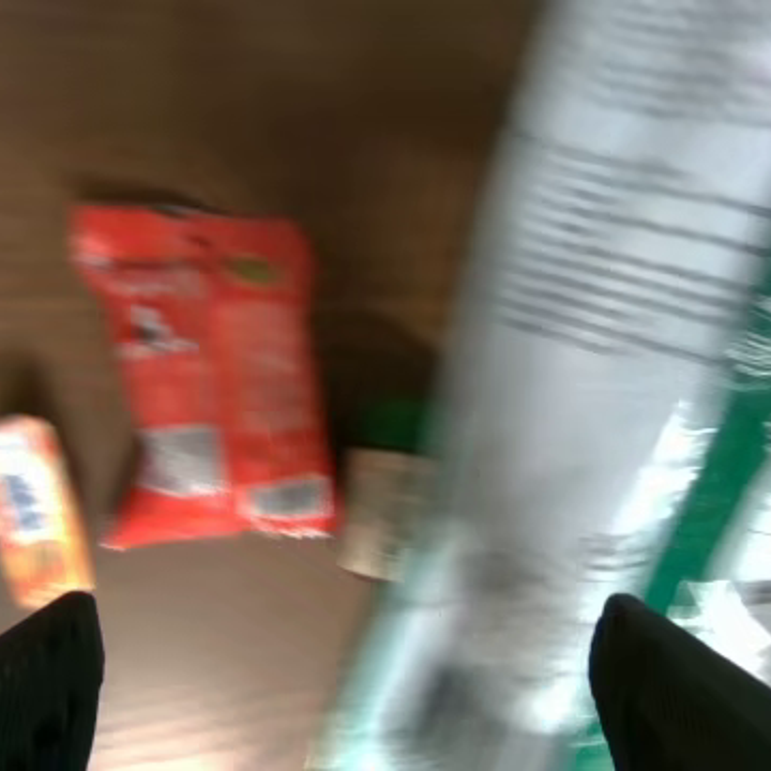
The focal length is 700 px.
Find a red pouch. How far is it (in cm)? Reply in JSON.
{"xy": [200, 277], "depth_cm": 32.2}
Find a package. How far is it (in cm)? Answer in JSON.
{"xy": [16, 448], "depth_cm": 27.7}
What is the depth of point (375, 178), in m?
0.390
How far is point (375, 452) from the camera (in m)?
0.369
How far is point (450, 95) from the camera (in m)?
0.410
